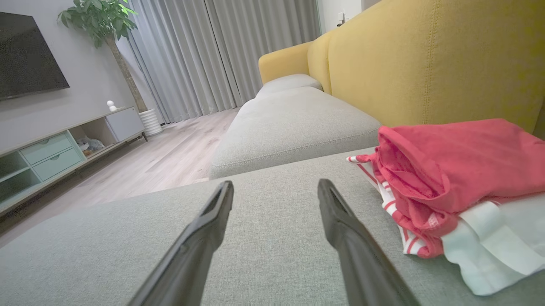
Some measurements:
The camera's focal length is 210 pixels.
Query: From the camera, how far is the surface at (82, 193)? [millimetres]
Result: Around 1646 millimetres.
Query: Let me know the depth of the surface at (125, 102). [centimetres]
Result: Around 296.6 centimetres.
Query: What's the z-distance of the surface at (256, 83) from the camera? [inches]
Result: Around 137.8 inches.
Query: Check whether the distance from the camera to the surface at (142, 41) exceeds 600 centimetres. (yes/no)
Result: No.
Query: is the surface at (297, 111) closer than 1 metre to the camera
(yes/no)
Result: Yes.
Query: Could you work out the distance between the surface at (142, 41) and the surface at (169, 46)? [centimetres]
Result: Around 43.3 centimetres.
